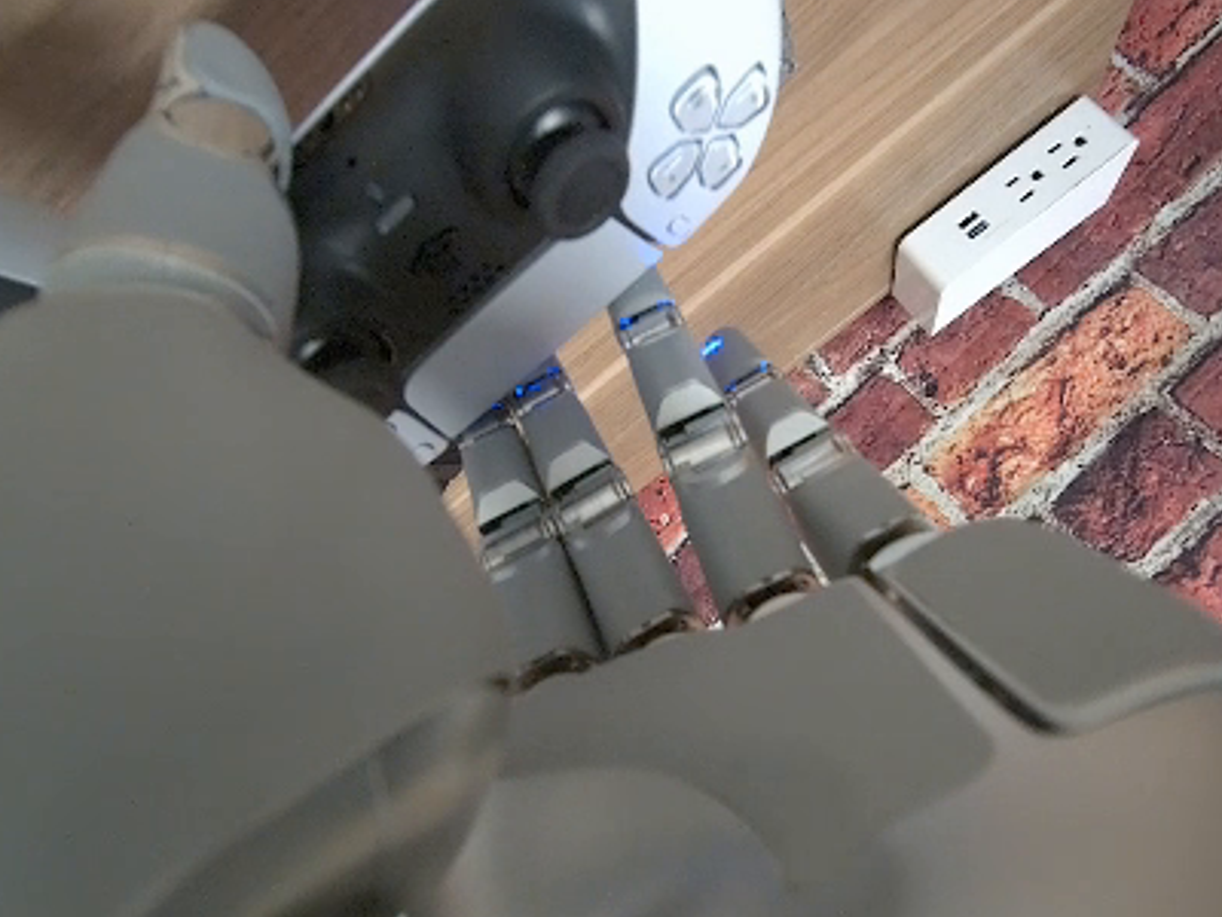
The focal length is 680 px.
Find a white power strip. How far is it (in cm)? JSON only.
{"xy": [1049, 181], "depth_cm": 41.7}
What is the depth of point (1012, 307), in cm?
48.2
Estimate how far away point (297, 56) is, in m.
0.179
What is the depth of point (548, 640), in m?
0.104
